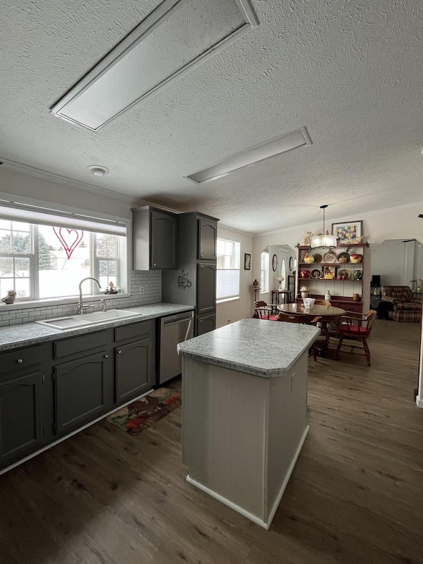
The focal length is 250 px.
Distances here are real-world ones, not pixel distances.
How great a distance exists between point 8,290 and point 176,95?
7.26ft

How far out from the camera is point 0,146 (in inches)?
75.9

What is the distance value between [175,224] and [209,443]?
2744mm

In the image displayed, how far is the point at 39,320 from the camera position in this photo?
96.4 inches

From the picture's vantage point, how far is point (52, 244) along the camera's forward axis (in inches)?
106

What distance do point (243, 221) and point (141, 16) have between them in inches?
167

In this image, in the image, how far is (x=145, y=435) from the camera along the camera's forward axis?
2.16m

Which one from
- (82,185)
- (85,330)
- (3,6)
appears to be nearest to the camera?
(3,6)

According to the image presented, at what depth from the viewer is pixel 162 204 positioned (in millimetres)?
3803

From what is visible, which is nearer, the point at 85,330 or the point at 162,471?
the point at 162,471

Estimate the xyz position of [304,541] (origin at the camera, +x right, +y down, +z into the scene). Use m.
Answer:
(0.48, 1.34, 1.34)

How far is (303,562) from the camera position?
1245mm

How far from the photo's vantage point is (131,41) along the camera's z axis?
3.83 feet

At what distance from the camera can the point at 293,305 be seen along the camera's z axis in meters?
4.78

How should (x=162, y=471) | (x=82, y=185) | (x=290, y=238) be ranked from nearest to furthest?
(x=162, y=471) → (x=82, y=185) → (x=290, y=238)

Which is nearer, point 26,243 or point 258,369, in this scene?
point 258,369

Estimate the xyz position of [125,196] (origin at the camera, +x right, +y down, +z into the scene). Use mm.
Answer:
(-1101, -1086, 3198)

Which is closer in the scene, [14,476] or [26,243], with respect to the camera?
[14,476]

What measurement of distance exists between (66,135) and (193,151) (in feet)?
3.39

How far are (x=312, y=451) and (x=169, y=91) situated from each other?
275cm

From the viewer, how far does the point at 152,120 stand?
1.82m

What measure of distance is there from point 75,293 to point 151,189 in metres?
1.53

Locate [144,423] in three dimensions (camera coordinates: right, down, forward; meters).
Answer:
(-0.61, 1.29, 2.31)
